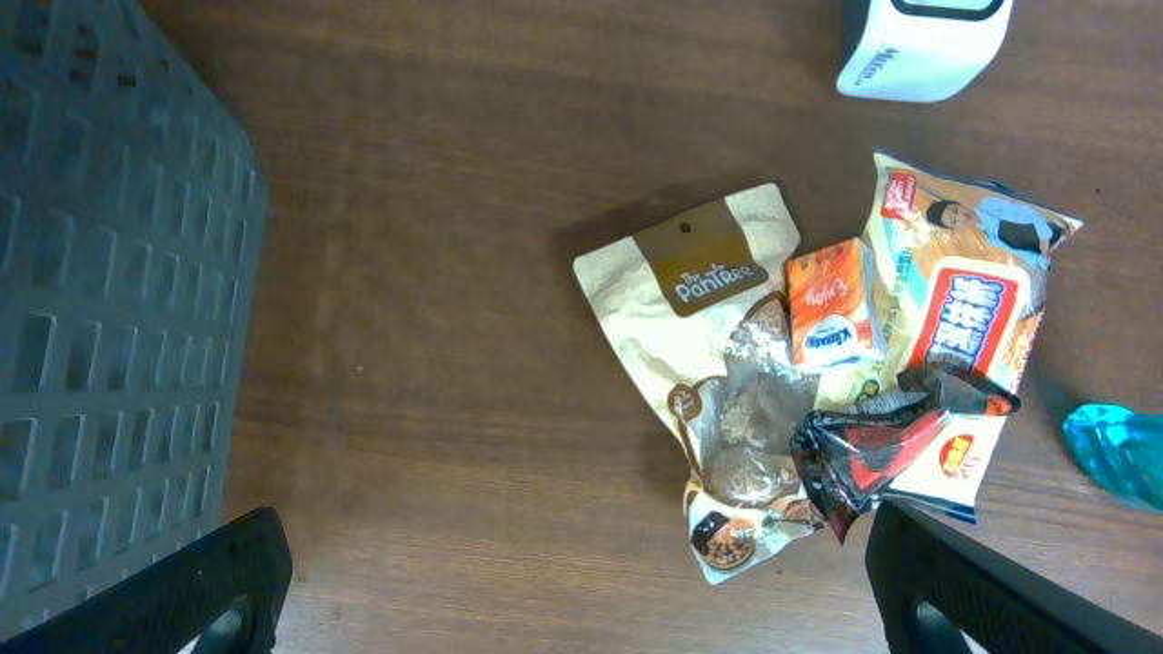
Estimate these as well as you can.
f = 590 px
Can u tell how long the small orange packet is
Roughly is fine.
=> I make the small orange packet about 73 millimetres.
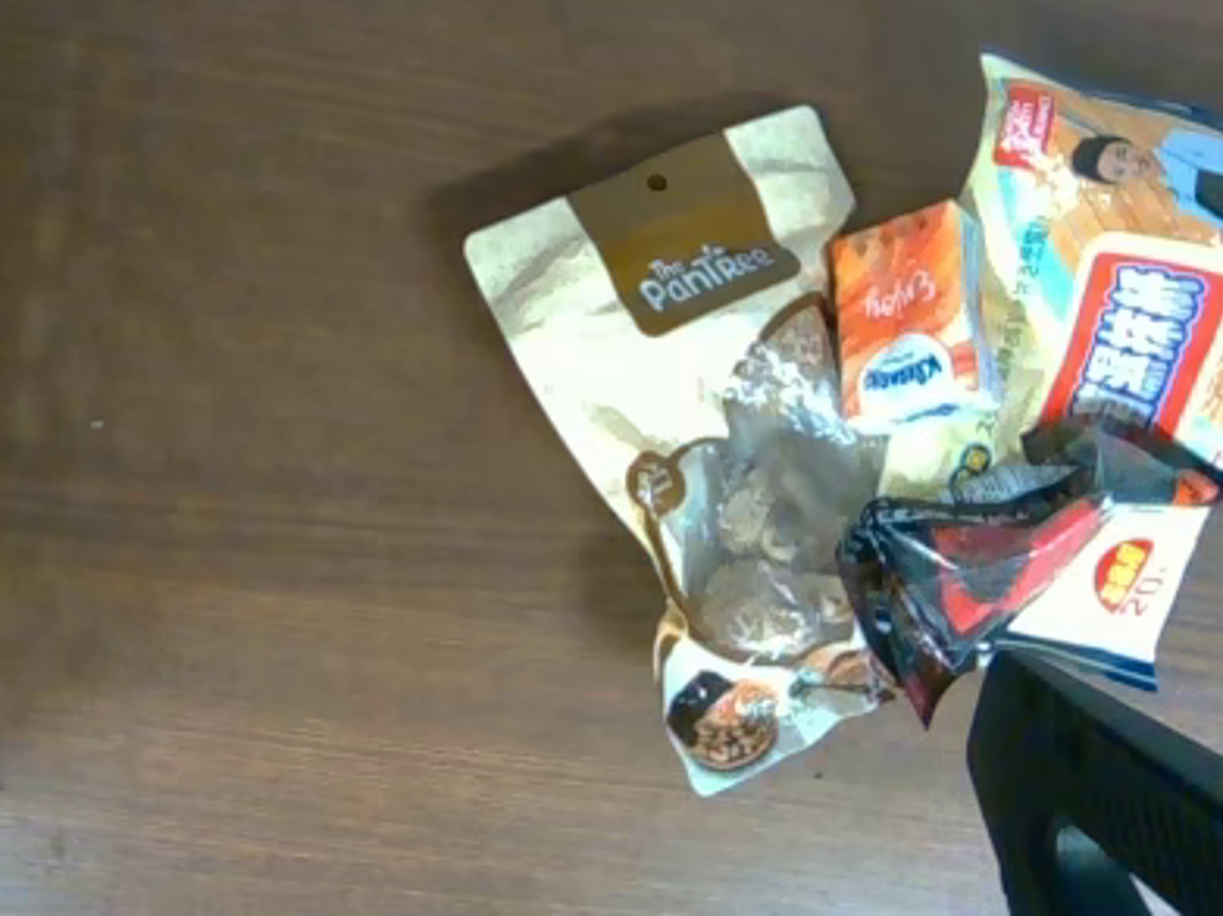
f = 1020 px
Can u tell how long the orange snack bag is
Roughly is fine.
=> I make the orange snack bag about 74 millimetres.
